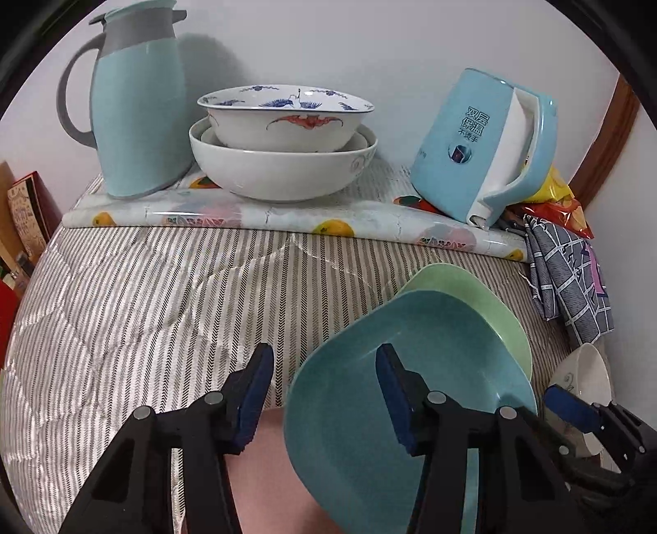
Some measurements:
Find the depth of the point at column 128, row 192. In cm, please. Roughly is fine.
21 cm

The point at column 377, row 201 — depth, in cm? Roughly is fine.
28 cm

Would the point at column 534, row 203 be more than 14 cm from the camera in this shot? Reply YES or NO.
YES

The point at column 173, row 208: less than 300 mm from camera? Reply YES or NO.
YES

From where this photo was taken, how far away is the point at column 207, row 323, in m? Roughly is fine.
0.17 m

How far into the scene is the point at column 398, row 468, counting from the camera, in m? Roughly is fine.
0.11 m

